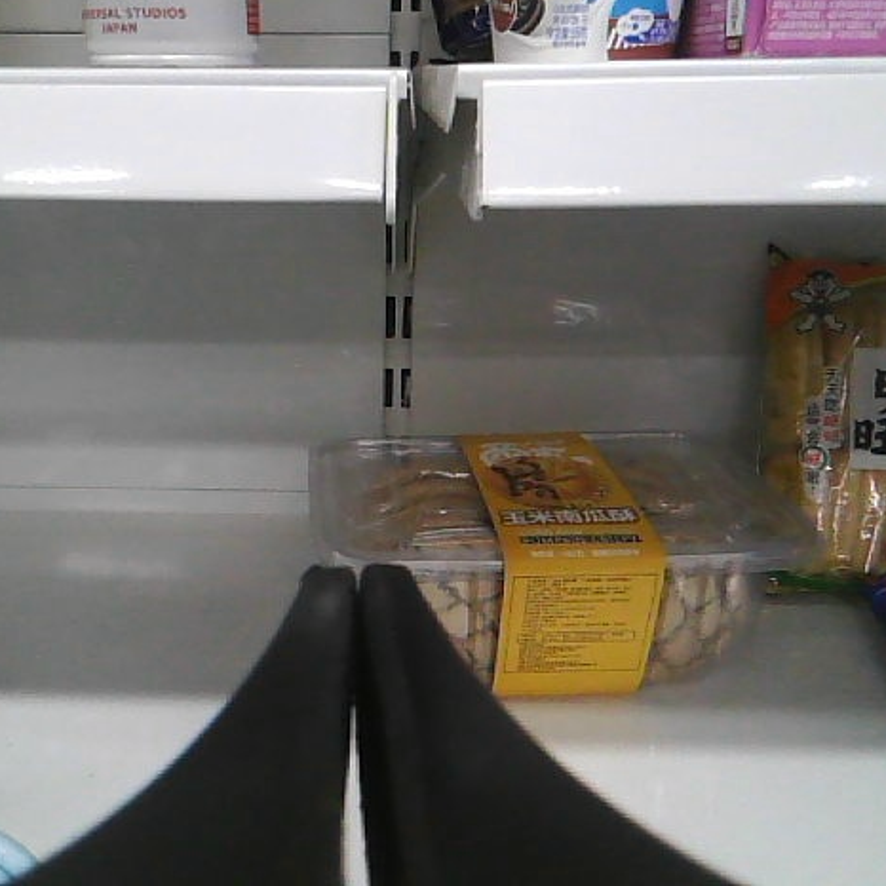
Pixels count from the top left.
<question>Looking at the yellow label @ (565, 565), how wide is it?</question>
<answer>I'd put it at 7.3 centimeters.</answer>
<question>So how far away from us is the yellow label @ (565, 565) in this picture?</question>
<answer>41.9 centimeters, roughly.</answer>
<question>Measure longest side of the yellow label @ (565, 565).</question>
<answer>14.5 centimeters end to end.</answer>
